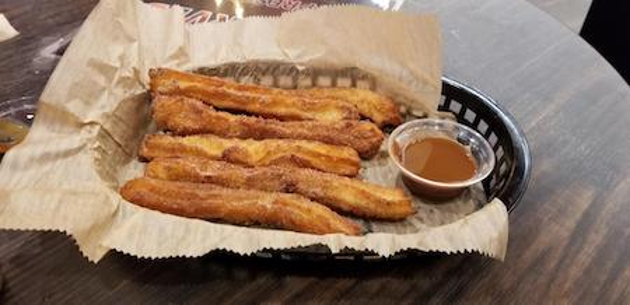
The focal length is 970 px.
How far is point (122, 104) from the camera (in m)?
0.611
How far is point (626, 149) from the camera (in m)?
0.625
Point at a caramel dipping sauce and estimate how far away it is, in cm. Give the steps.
Location: (440, 157)
Opposite edges: (388, 147), (493, 167)
Size in pixels = √((493 - 388)² + (167 - 147)²) = 107 px
Physical size ≈ 6.7 cm
Depth = focal length × physical size / size in pixels = 970 × 6.7 / 107 = 60.7 cm
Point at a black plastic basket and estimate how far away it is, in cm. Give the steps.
Location: (450, 101)
Opposite edges: (195, 70), (531, 160)
Size in pixels = √((531 - 195)² + (160 - 70)²) = 348 px
Physical size ≈ 22.2 cm
Depth = focal length × physical size / size in pixels = 970 × 22.2 / 348 = 61.9 cm
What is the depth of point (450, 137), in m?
0.622
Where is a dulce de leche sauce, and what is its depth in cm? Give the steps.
Location: (438, 160)
Opposite edges: (402, 151), (475, 167)
Size in pixels = √((475 - 402)² + (167 - 151)²) = 75 px
Physical size ≈ 4.6 cm
Depth = focal length × physical size / size in pixels = 970 × 4.6 / 75 = 59.5 cm
